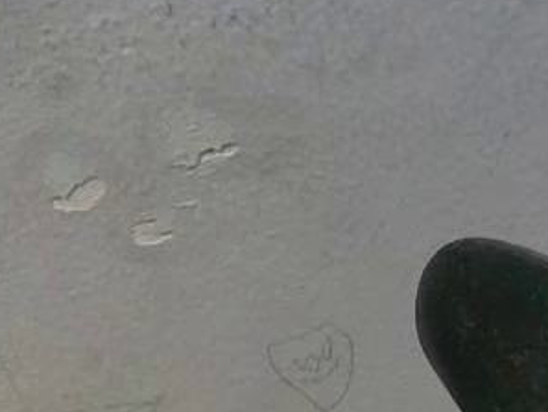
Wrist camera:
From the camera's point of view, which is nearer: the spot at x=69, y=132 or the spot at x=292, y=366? the spot at x=69, y=132
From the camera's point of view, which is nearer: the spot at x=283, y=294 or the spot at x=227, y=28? the spot at x=227, y=28
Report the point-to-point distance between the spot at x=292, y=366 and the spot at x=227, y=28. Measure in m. approximately 0.127 m
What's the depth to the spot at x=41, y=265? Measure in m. approximately 0.223 m
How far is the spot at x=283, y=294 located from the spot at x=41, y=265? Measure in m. approximately 0.079 m
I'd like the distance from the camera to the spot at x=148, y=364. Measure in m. approximately 0.253 m
